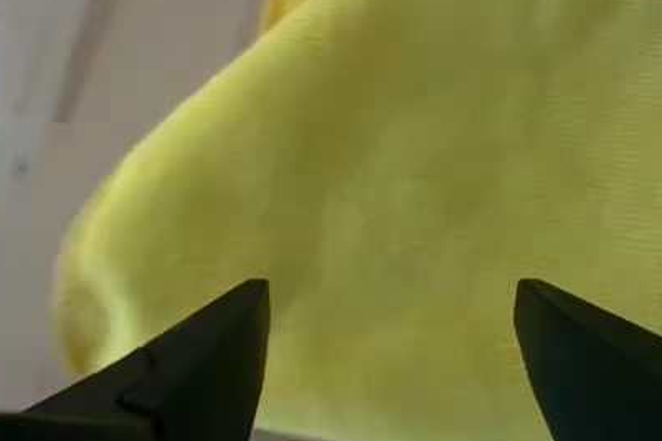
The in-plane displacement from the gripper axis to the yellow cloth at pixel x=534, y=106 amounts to 0.043 metres right and 0.031 metres up.
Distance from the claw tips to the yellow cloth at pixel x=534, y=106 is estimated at 0.082 metres.
